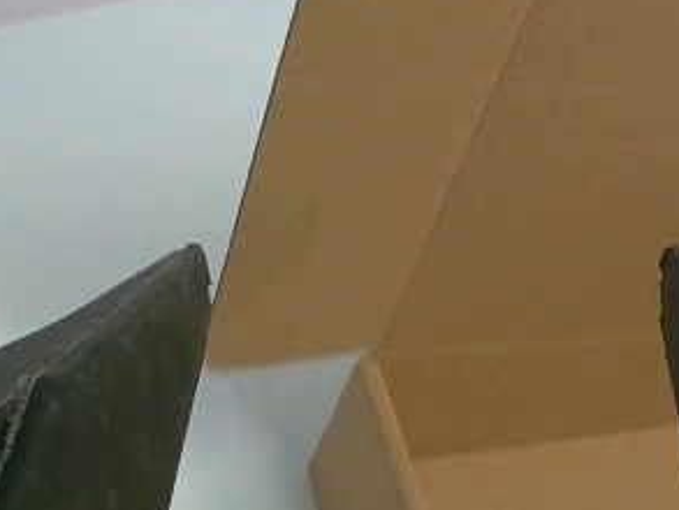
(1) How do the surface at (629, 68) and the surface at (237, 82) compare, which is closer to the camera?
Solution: the surface at (629, 68)
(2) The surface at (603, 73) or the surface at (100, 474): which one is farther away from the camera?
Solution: the surface at (603, 73)
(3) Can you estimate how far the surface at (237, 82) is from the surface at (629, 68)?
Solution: 0.242 meters
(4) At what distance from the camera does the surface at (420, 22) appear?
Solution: 0.185 meters
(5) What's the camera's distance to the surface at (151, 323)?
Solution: 0.126 meters
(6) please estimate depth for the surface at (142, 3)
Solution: 0.444 meters
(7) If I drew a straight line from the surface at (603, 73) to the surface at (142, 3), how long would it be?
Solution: 0.291 meters
